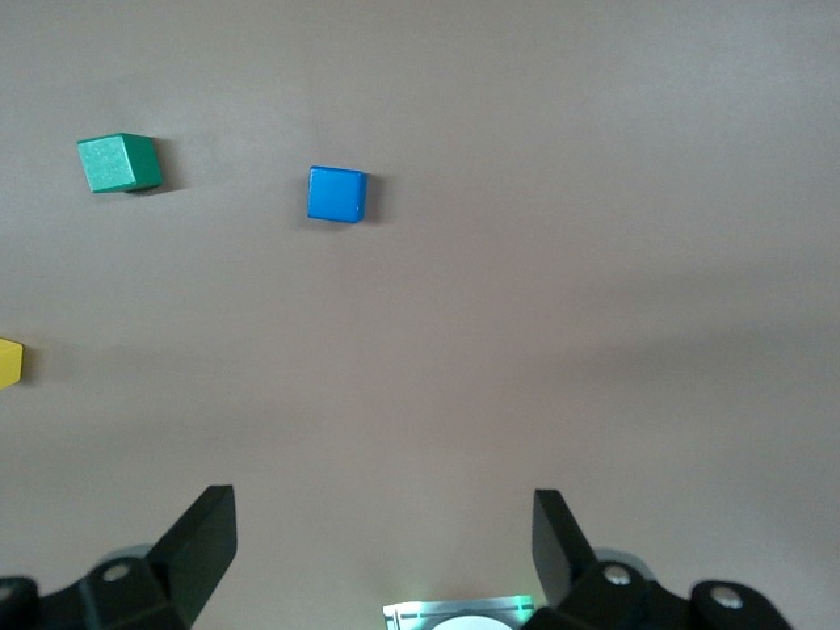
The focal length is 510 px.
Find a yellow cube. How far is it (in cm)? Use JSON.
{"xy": [9, 351], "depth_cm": 57.7}
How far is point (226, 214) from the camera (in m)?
0.545
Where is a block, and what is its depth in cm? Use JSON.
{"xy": [118, 160], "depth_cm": 48.5}
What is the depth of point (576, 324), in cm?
55.9
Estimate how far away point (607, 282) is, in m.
0.546
